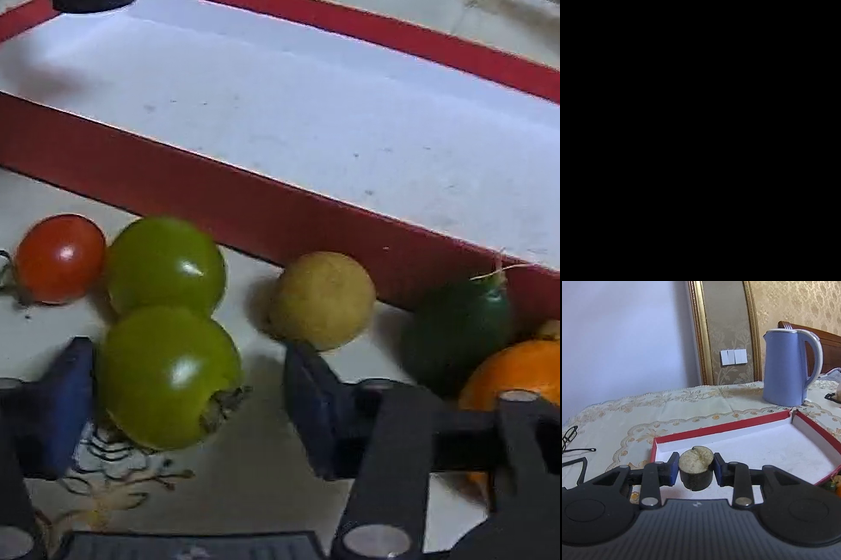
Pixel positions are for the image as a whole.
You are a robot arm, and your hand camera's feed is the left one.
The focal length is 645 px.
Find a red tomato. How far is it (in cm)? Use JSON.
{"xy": [60, 260], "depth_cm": 18.1}
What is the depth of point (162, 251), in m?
0.169
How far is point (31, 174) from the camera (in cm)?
23.9
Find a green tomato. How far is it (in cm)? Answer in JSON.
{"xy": [169, 376], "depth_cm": 14.0}
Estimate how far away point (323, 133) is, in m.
0.290
